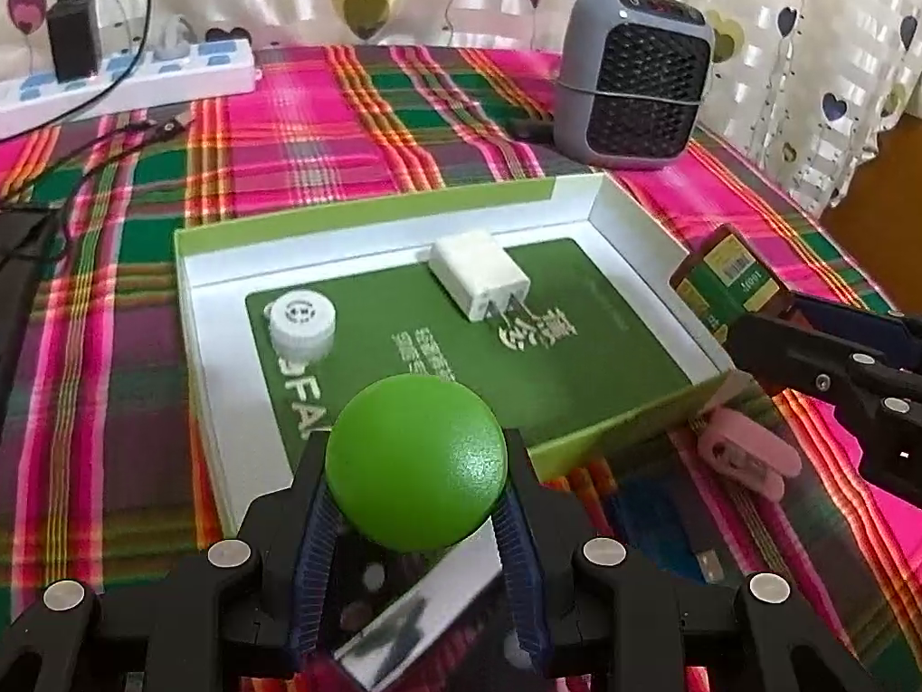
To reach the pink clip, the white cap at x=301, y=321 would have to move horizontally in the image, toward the right.
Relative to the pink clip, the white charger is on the left in the image.
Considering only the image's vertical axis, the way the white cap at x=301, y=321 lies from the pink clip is up.
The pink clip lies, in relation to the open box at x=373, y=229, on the right side of it in the image.
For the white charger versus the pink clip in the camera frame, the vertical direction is up.
